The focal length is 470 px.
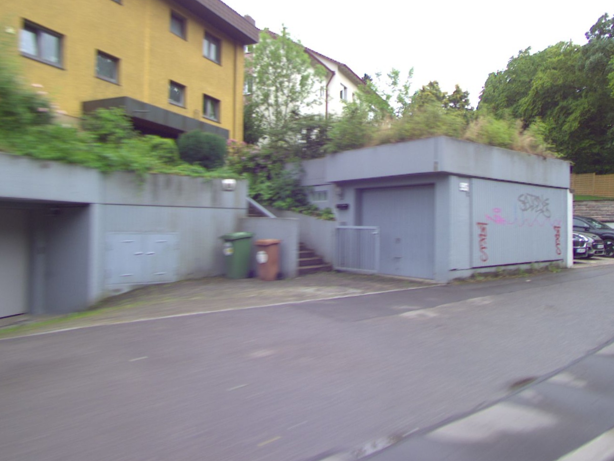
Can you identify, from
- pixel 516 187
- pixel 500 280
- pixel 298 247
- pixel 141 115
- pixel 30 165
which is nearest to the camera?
pixel 30 165

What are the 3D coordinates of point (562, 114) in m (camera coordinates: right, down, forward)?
(20.03, -8.75, 36.50)

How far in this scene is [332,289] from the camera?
906 centimetres

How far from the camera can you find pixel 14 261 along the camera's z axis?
9.89 meters

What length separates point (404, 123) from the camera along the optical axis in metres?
10.9

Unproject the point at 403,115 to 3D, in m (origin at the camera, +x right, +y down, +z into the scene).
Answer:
(2.32, -2.67, 11.23)

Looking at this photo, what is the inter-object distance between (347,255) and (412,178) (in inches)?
103

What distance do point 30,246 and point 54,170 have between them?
216cm

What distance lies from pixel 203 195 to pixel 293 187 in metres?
3.17

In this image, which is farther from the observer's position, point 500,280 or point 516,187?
point 516,187

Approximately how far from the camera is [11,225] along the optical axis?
9.78m

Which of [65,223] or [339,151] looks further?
[339,151]

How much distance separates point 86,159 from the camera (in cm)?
981

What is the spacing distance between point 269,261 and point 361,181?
327cm

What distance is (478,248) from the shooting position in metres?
10.7

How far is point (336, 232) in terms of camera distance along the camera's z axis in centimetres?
1245

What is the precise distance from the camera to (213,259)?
38.6ft

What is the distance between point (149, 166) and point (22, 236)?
296 cm

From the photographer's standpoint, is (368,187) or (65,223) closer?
(65,223)

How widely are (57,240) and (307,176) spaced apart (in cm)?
676

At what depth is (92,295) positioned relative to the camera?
32.8 feet

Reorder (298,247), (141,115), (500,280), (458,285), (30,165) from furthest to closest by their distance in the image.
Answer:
(141,115)
(298,247)
(500,280)
(458,285)
(30,165)

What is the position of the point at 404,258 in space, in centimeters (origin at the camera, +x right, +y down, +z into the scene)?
(237, 64, 1148)
